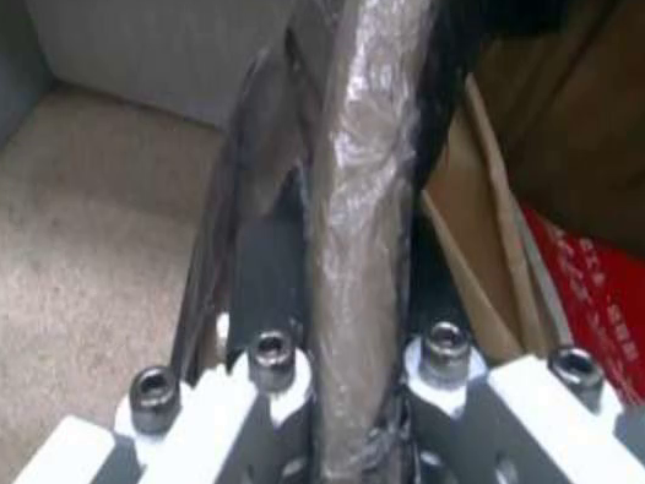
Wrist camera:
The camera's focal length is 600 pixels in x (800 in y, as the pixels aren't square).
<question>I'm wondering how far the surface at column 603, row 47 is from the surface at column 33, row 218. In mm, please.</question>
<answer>approximately 540 mm</answer>
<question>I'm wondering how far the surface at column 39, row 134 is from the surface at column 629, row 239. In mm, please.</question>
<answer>approximately 613 mm</answer>
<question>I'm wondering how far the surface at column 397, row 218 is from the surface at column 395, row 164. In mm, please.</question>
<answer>approximately 7 mm</answer>
